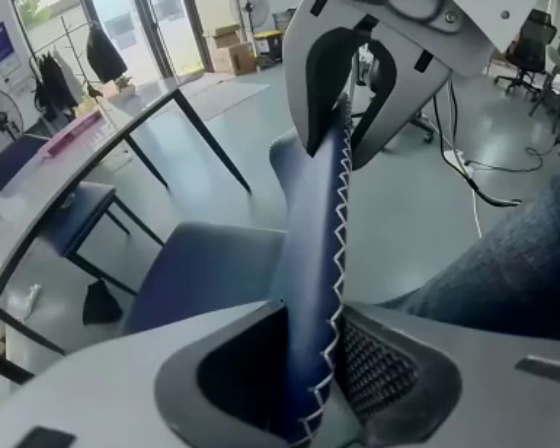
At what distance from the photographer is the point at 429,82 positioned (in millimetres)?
94

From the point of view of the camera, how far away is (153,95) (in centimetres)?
65.7

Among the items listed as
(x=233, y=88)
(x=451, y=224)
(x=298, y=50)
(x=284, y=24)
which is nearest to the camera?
(x=298, y=50)

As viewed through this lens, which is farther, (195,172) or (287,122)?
(287,122)

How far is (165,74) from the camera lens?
3132 millimetres

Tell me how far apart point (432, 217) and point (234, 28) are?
4.256m

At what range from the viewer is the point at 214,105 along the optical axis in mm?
2485

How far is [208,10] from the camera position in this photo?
9.308 ft

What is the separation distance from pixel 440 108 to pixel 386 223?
1514 mm

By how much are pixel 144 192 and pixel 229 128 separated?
3.177 ft

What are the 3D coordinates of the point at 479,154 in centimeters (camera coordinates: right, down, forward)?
(140.5, -45.5, 114.3)

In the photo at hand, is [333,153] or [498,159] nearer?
[333,153]

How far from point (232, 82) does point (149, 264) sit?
305.3 centimetres

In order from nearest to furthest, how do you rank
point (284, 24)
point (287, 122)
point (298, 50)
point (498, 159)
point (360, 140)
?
point (298, 50) < point (360, 140) < point (498, 159) < point (287, 122) < point (284, 24)

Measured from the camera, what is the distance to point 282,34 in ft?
10.720

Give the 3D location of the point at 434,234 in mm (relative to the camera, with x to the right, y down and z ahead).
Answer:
(767, 73, 954)

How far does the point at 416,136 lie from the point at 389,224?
91.5cm

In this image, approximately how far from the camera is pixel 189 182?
1581 mm

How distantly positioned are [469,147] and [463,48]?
1766 millimetres

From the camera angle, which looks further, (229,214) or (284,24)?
(284,24)

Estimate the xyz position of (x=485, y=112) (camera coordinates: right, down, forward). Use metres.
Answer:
(1.974, -1.029, 1.426)

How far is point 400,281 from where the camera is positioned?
2.894 feet

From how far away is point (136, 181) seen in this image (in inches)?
69.49
